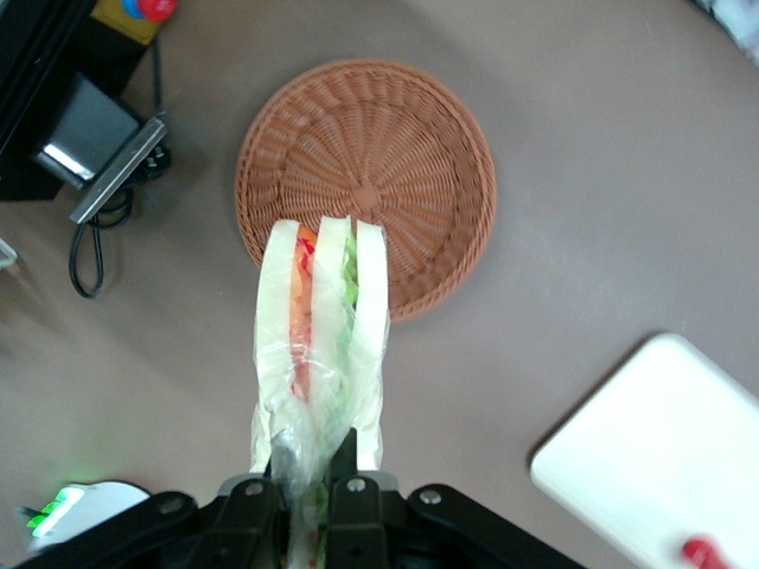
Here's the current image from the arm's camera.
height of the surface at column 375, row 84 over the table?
about 0.037 m
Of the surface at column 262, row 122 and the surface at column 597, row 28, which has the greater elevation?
the surface at column 262, row 122
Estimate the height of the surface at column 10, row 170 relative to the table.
about 0.102 m
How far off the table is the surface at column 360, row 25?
about 0.000 m
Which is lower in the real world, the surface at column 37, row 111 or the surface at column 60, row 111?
the surface at column 60, row 111
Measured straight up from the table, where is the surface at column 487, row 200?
about 0.056 m
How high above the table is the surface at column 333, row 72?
about 0.055 m
